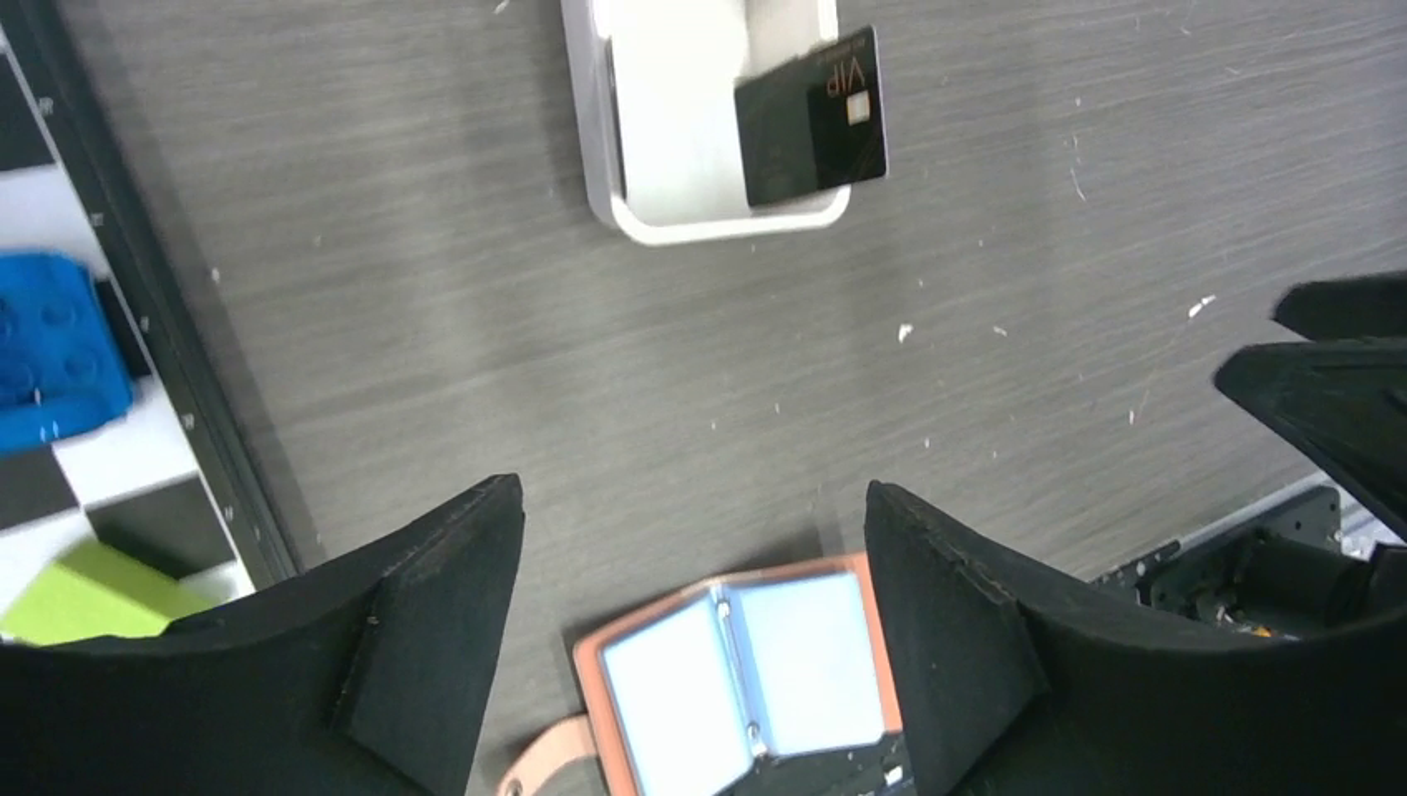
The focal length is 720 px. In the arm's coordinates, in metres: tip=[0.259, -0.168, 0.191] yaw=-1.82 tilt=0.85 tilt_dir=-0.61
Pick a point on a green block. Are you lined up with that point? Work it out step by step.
Green block: at (100, 596)
Where the gripper would land if lowered vertically: (544, 409)
Error right in the picture ≈ -0.147 m
Error up in the picture ≈ -0.050 m
Picture right, in the arm's axes = (cos(yaw), sin(yaw)) = (cos(-1.82), sin(-1.82)) = (-0.247, -0.969)
Picture up, in the arm's axes = (-sin(yaw), cos(yaw)) = (0.969, -0.247)
Move = error right · picture right + error up · picture up = -0.147 · (-0.247, -0.969) + (-0.050) · (0.969, -0.247) = (-0.012, 0.155) m
Goal = tip + move = (0.259, -0.168) + (-0.012, 0.155) = (0.247, -0.013) m
Length of the move = √((-0.012)² + 0.155²) = 0.155 m
Lined up (within 0.02 m)? 0.155 ≥ 0.02, so no
